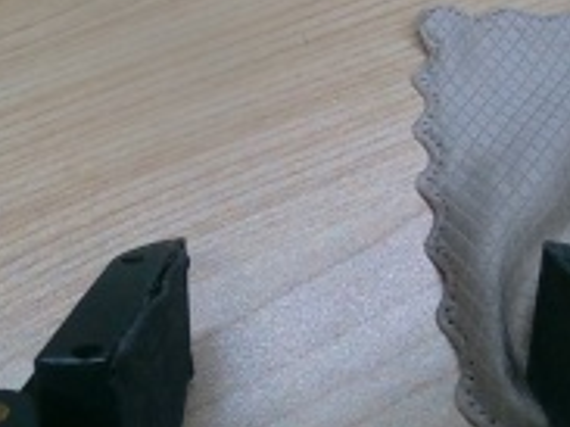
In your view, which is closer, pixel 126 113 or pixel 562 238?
pixel 562 238

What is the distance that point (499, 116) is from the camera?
137 millimetres

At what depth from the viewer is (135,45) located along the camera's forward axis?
0.492 feet

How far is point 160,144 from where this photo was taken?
134 millimetres

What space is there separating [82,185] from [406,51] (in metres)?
0.07

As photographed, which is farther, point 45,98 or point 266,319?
point 45,98

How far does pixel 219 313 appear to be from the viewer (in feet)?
0.37

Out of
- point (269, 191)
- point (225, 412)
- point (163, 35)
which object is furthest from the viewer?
point (163, 35)

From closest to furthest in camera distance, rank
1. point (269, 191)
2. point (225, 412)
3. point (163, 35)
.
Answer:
point (225, 412) → point (269, 191) → point (163, 35)

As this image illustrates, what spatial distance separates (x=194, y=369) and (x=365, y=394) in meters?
0.03

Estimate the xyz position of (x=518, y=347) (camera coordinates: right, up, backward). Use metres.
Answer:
(0.038, -0.022, -0.108)

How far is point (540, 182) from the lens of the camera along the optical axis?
0.13m

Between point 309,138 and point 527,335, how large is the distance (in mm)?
55

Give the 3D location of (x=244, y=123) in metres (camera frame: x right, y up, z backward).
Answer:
(-0.008, 0.018, -0.137)

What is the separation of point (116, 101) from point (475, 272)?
7.9cm

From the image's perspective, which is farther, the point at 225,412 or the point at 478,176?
the point at 478,176

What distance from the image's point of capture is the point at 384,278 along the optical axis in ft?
0.38

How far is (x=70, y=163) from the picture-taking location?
13.2cm

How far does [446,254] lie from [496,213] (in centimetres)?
1.3

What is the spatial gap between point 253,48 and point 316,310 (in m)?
0.06

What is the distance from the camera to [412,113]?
138 mm

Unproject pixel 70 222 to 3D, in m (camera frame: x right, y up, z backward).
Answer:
(-0.039, -0.002, -0.124)

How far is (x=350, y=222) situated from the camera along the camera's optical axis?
123 mm
